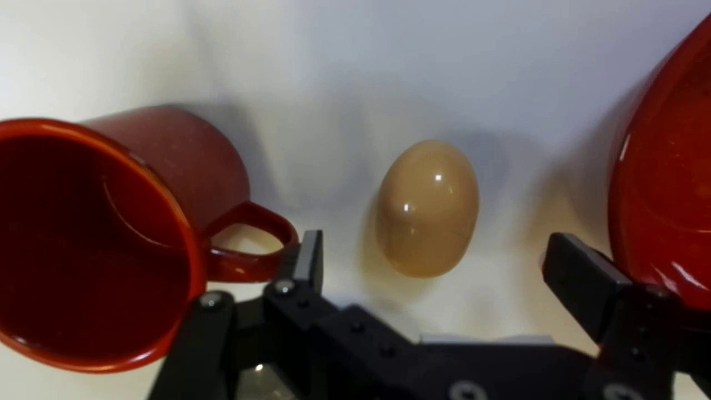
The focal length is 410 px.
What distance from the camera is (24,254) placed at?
166 mm

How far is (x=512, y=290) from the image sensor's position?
0.739 ft

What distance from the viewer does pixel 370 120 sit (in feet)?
0.64

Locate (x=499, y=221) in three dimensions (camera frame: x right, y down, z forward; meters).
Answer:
(0.074, 0.010, 0.211)

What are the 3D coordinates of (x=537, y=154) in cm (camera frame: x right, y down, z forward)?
(8.8, -2.3, 19.8)

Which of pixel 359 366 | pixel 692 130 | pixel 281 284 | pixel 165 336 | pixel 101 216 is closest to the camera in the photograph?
pixel 359 366

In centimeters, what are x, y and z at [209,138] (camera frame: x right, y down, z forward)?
(-6.6, -2.9, 18.5)

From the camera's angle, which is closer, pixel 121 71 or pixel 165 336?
pixel 165 336

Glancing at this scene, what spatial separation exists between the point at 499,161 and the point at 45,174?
20.3 cm

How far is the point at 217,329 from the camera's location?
0.320 feet

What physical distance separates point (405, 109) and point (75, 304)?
167 mm

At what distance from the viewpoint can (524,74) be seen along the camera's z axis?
0.610 feet

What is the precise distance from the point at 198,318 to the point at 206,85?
128 mm

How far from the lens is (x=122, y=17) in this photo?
0.600 feet

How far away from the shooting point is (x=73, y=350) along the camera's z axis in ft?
0.50

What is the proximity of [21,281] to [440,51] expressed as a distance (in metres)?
0.20

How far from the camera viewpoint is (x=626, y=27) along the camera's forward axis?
178mm

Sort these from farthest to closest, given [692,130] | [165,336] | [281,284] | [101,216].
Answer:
[101,216] → [692,130] → [165,336] → [281,284]

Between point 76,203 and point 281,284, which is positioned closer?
point 281,284

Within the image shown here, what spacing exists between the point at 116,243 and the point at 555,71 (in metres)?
0.23

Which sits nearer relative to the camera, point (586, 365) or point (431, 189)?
point (586, 365)

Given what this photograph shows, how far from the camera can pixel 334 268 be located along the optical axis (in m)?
0.22

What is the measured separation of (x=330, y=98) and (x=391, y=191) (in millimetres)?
56
